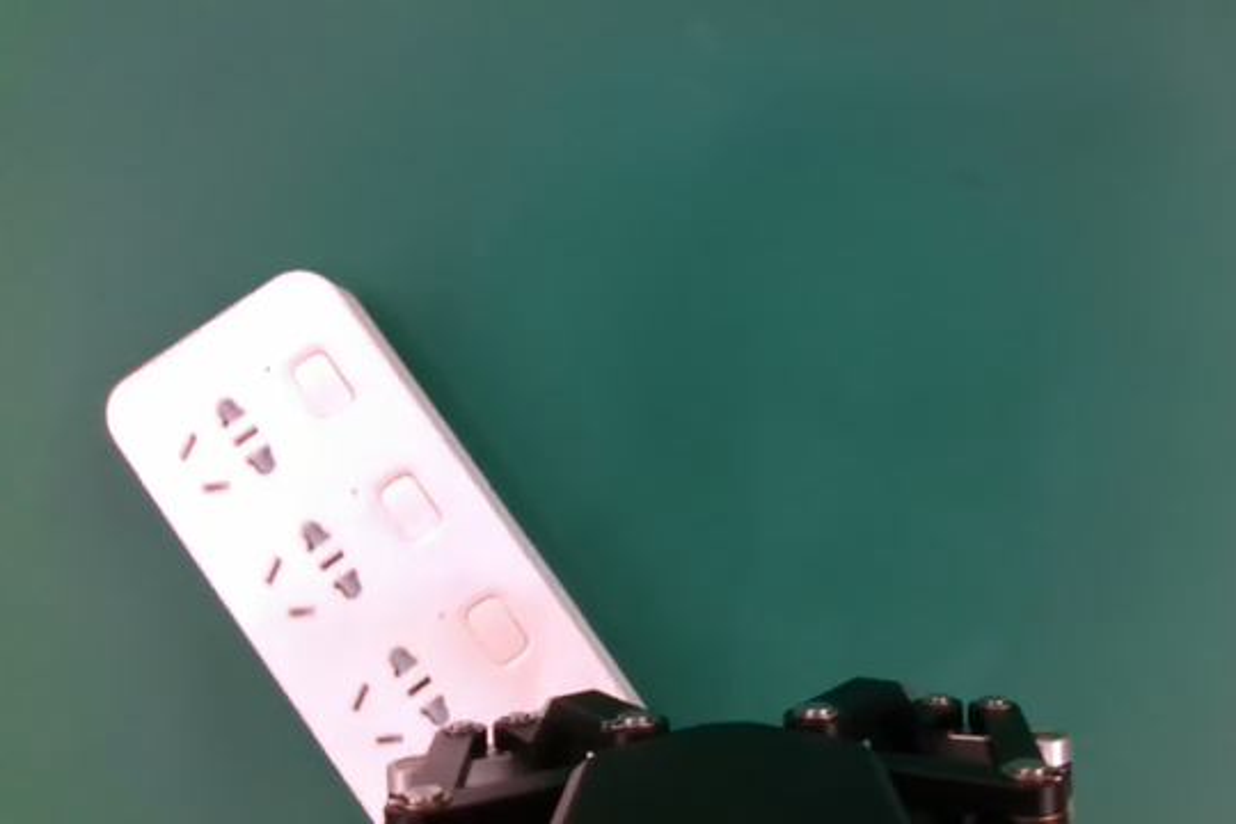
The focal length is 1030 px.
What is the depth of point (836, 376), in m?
0.324
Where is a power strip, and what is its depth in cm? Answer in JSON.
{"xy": [390, 591], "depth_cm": 28.9}
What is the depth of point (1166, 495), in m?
0.324
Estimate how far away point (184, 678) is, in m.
0.308
